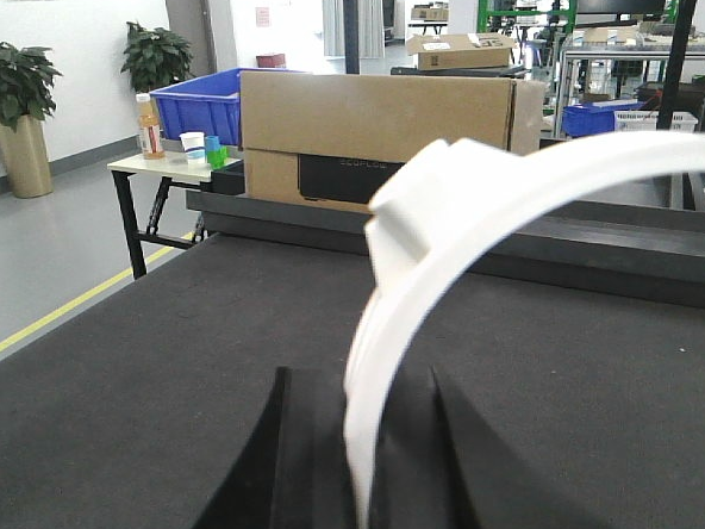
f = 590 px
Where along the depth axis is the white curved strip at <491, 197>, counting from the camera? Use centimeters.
About 8.4 cm.

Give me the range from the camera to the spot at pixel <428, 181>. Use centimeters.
About 9.3 cm from the camera.

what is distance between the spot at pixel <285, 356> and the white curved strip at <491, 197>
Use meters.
Around 0.688 m, point to point.

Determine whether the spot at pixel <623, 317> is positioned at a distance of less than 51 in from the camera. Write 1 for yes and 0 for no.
1

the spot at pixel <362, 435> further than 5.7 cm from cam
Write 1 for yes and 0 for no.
1

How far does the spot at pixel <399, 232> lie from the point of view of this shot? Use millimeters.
The spot at pixel <399, 232> sits about 95 mm away.

